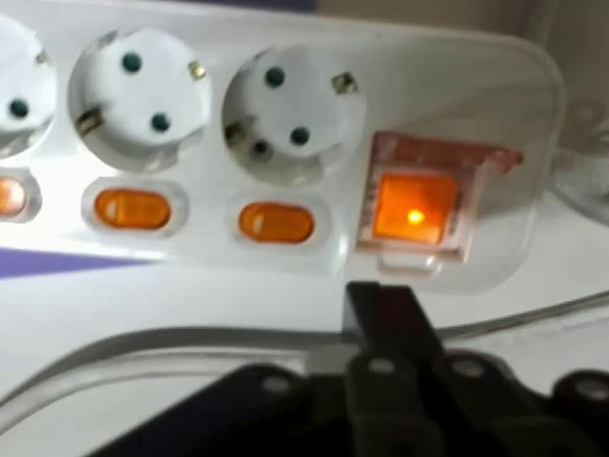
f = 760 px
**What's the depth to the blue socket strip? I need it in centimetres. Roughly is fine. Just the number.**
no blue socket strip in this image

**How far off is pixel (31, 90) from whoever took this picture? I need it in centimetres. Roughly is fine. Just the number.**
22

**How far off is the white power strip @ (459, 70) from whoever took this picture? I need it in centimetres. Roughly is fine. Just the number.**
21

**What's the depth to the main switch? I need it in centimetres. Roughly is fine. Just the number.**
23

